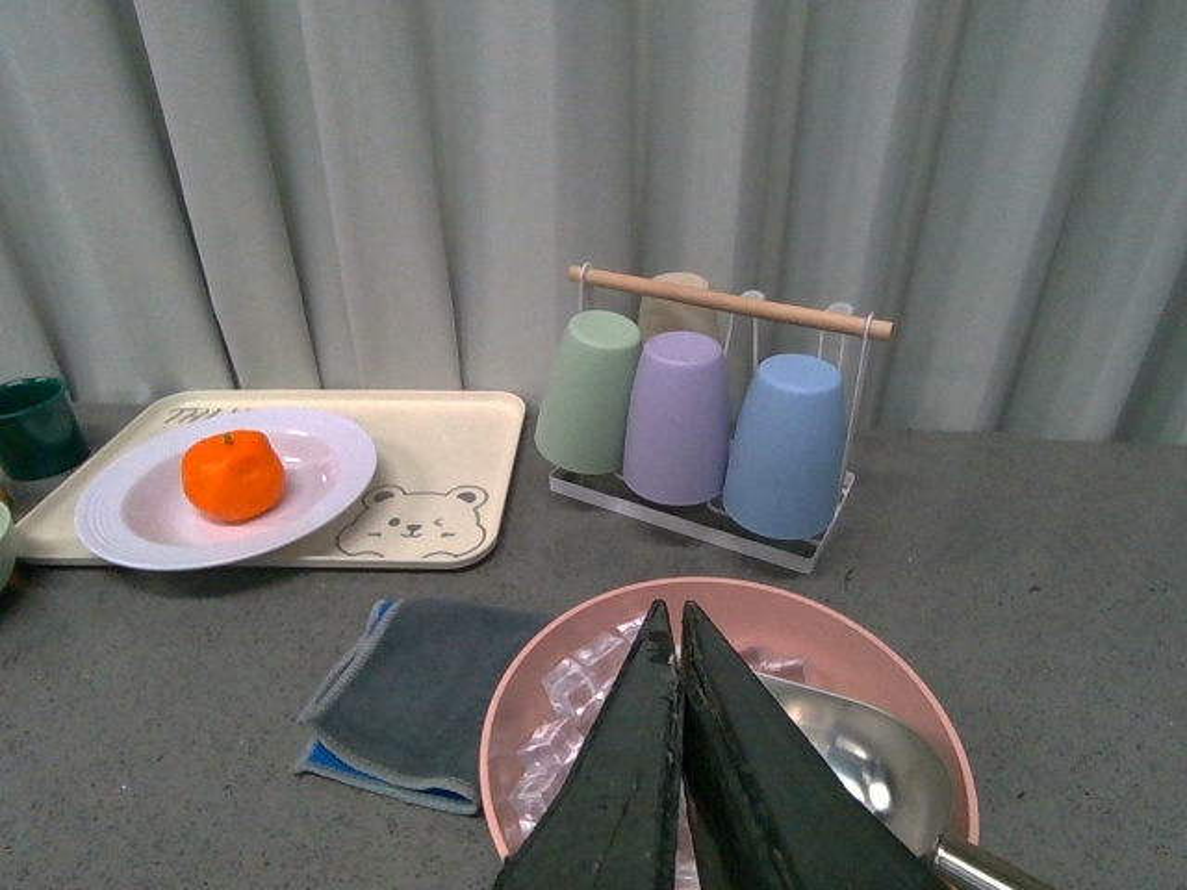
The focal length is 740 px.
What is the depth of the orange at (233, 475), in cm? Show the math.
Physical size ≈ 7.3 cm
Endpoints: (233, 431), (233, 521)
Size in the image = 521 - 431 = 90 px
Depth = focal length × physical size / size in the image = 740 × 7.3 / 90 = 60.0 cm
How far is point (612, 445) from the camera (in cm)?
55.6
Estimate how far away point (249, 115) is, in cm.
62.6
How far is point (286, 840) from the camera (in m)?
0.372
